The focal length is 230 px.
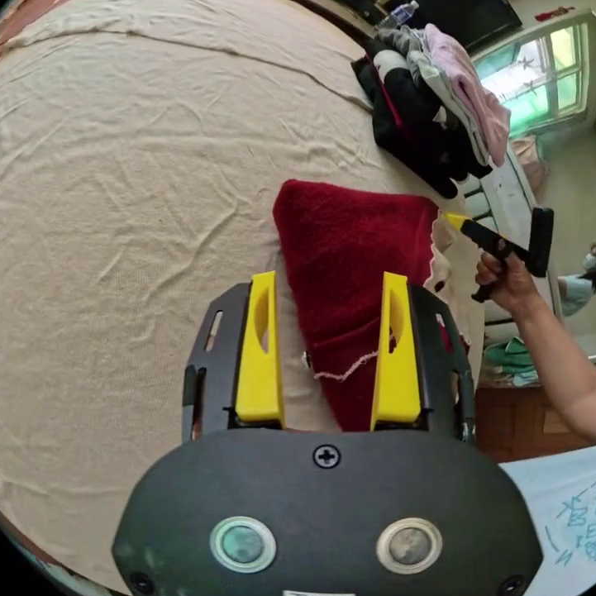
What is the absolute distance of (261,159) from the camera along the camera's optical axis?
0.253 m

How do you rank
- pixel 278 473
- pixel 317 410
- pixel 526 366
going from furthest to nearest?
pixel 526 366 → pixel 317 410 → pixel 278 473

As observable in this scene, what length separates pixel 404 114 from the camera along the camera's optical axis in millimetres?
329

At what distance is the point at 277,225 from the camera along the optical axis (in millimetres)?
226

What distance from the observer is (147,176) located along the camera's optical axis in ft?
0.600

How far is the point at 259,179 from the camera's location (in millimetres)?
248

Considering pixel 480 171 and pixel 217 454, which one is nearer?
pixel 217 454

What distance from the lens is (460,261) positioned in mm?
532

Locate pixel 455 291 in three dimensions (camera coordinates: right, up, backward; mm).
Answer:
(380, 9, -479)

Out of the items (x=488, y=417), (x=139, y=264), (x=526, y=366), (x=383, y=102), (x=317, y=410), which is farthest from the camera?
(x=488, y=417)

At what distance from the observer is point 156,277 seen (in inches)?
7.23

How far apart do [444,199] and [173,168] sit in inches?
26.76

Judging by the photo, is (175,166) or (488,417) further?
(488,417)

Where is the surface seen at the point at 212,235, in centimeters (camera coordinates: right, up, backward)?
(-8.4, 5.9, -21.3)

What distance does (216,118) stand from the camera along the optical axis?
22.5 cm

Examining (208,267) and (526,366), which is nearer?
(208,267)

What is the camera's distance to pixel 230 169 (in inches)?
9.06

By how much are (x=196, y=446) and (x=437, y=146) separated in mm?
597

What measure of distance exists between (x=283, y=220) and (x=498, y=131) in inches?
23.79

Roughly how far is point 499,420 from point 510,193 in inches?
56.48

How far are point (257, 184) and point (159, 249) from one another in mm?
130

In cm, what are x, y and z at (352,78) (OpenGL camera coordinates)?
(12.0, 55.9, -41.4)

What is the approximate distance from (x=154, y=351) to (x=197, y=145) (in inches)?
8.34
